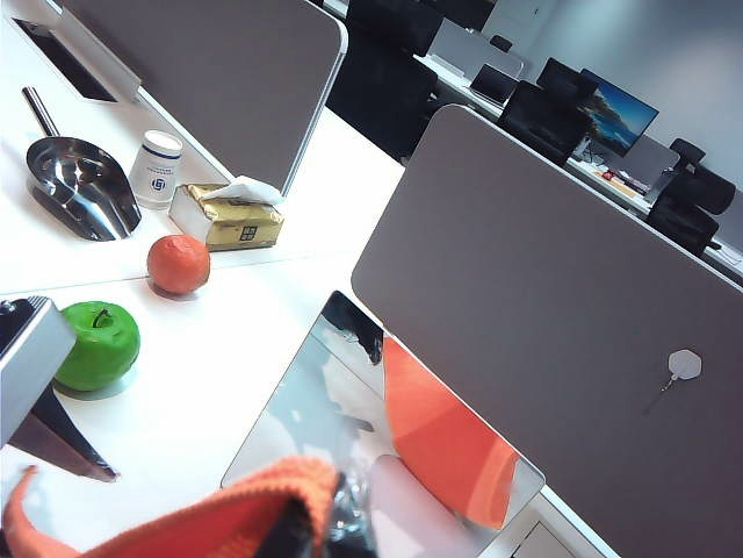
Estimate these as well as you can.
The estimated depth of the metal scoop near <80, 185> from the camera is seven hundred ten millimetres.
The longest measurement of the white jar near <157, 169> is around one hundred thirteen millimetres.
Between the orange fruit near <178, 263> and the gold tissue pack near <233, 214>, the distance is one hundred sixty-seven millimetres.
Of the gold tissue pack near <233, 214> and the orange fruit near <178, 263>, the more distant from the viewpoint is the gold tissue pack.
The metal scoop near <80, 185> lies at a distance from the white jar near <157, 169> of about one hundred five millimetres.
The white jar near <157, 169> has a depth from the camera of seven hundred seventy-four millimetres.
